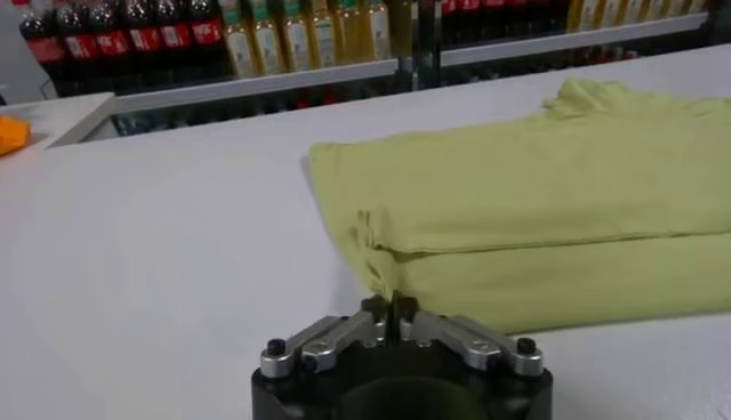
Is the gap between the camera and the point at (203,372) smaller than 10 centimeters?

no

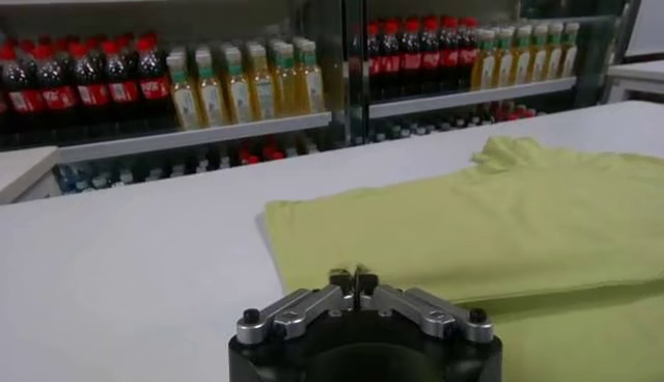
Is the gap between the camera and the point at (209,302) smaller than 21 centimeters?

no

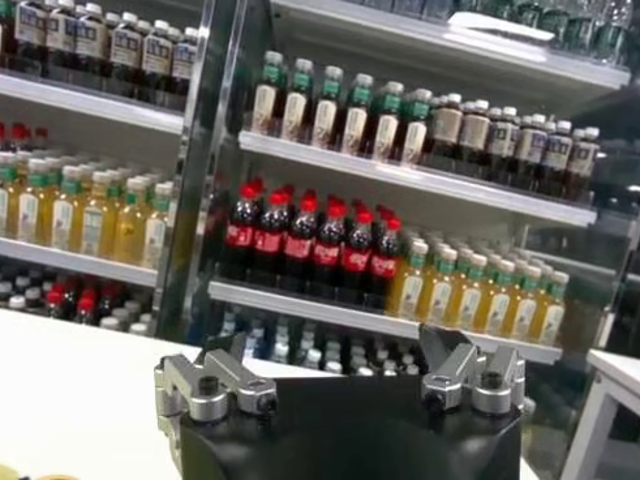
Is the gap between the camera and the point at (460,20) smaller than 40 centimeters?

no

